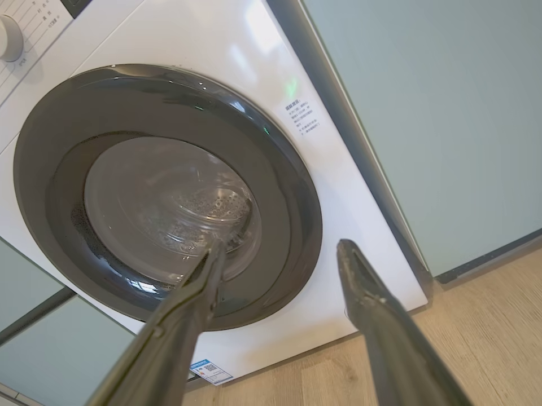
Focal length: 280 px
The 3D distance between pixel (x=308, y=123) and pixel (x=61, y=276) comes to 0.543 meters.
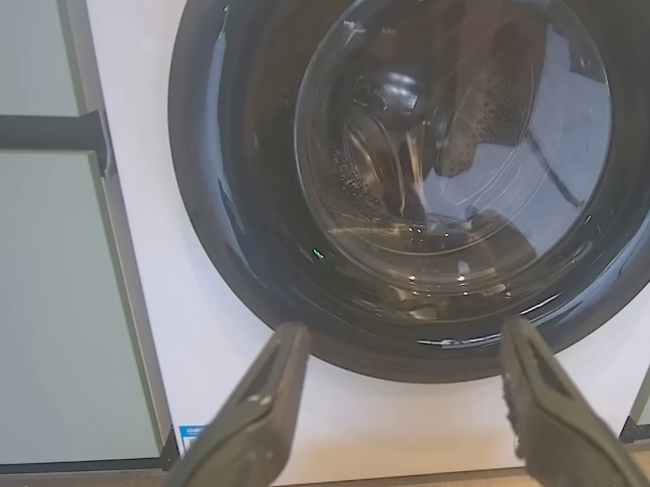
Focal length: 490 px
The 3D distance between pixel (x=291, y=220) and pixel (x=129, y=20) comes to 0.193 meters.
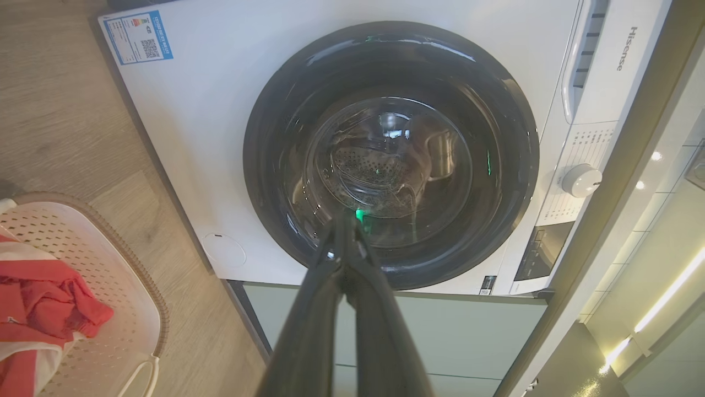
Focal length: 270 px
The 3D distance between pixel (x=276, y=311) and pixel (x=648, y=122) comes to 0.877 meters.
